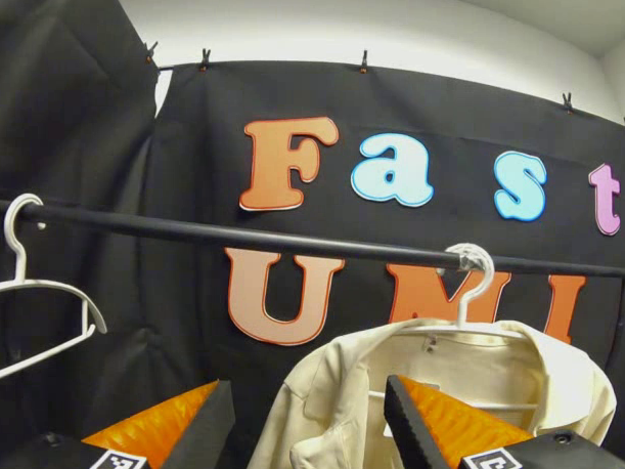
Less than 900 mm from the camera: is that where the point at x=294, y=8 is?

no

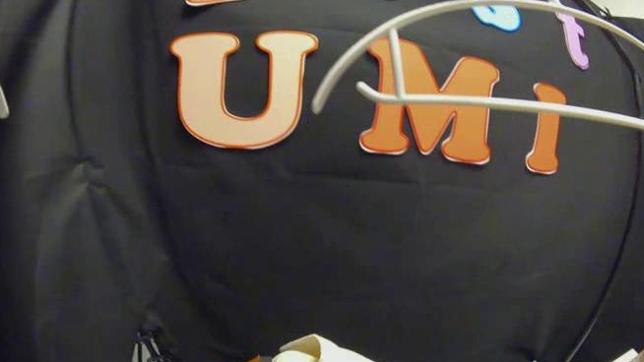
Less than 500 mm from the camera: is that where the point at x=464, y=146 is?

no

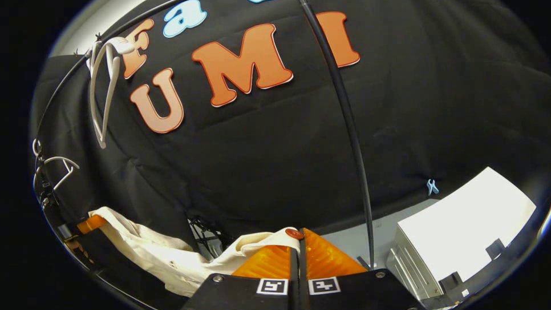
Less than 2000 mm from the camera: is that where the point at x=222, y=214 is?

yes

